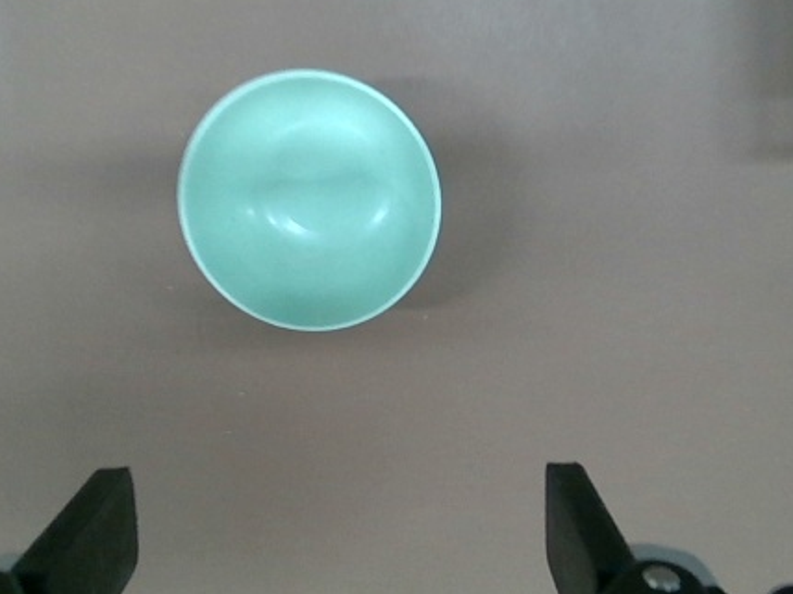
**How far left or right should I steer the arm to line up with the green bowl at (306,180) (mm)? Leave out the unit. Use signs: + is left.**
33

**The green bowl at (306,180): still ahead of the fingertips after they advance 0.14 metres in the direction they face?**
yep

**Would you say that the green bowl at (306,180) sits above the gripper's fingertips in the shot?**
yep

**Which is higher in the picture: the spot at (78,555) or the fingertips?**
the fingertips

